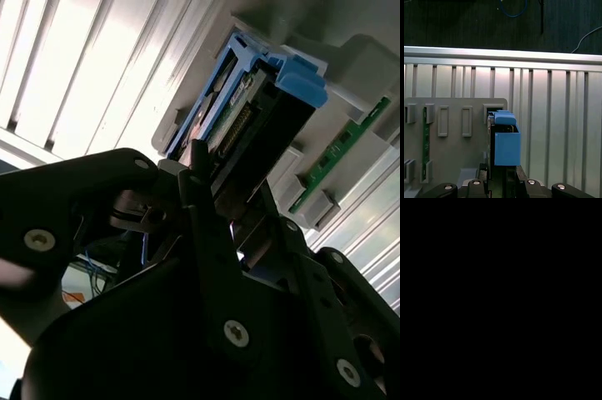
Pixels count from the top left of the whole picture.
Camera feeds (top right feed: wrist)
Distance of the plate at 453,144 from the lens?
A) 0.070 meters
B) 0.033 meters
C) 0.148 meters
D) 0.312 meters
D
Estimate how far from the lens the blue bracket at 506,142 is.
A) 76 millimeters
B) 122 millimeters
B
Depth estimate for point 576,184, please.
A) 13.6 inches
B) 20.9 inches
A
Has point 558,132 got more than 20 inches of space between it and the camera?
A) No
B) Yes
A
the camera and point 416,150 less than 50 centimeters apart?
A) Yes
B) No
A
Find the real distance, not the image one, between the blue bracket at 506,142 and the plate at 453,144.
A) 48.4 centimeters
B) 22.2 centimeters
B
